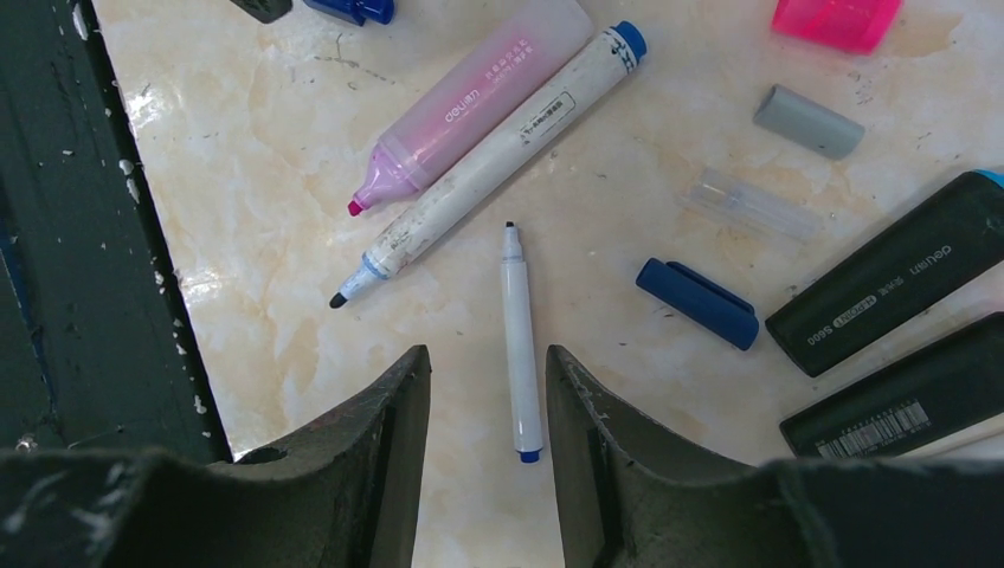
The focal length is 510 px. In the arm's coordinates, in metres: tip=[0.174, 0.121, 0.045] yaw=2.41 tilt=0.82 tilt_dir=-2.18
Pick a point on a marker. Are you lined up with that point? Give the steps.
Marker: pixel (607, 58)
Where the gripper would land, going straight down: (502, 339)
Error right in the picture ≈ 0.035 m
Error up in the picture ≈ 0.092 m
Picture right, in the arm's axes = (cos(yaw), sin(yaw)) = (cos(2.41), sin(2.41)) = (-0.744, 0.668)
Picture up, in the arm's axes = (-sin(yaw), cos(yaw)) = (-0.668, -0.744)
Move = error right × picture right + error up × picture up = 0.035 × (-0.744, 0.668) + 0.092 × (-0.668, -0.744) = (-0.087, -0.045) m
Goal = tip + move = (0.174, 0.121) + (-0.087, -0.045) = (0.087, 0.076) m
Distance to move = √((-0.087)² + (-0.045)²) = 0.098 m
Lined up (within 0.02 m)? 0.098 ≥ 0.02, so no
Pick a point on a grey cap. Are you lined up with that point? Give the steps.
Grey cap: pixel (792, 117)
Where the gripper would land, going straight down: (502, 339)
Error right in the picture ≈ 0.092 m
Error up in the picture ≈ 0.074 m
Picture right, in the arm's axes = (cos(yaw), sin(yaw)) = (cos(2.41), sin(2.41)) = (-0.744, 0.668)
Picture up, in the arm's axes = (-sin(yaw), cos(yaw)) = (-0.668, -0.744)
Move = error right × picture right + error up × picture up = 0.092 × (-0.744, 0.668) + 0.074 × (-0.668, -0.744) = (-0.118, 0.006) m
Goal = tip + move = (0.174, 0.121) + (-0.118, 0.006) = (0.056, 0.127) m
Distance to move = √((-0.118)² + 0.006²) = 0.118 m
Lined up (within 0.02 m)? 0.118 ≥ 0.02, so no
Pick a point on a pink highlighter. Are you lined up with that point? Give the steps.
Pink highlighter: pixel (532, 46)
Where the gripper would land, going straight down: (502, 339)
Error right in the picture ≈ 0.011 m
Error up in the picture ≈ 0.097 m
Picture right, in the arm's axes = (cos(yaw), sin(yaw)) = (cos(2.41), sin(2.41)) = (-0.744, 0.668)
Picture up, in the arm's axes = (-sin(yaw), cos(yaw)) = (-0.668, -0.744)
Move = error right × picture right + error up × picture up = 0.011 × (-0.744, 0.668) + 0.097 × (-0.668, -0.744) = (-0.073, -0.065) m
Goal = tip + move = (0.174, 0.121) + (-0.073, -0.065) = (0.101, 0.056) m
Distance to move = √((-0.073)² + (-0.065)²) = 0.098 m
Lined up (within 0.02 m)? 0.098 ≥ 0.02, so no
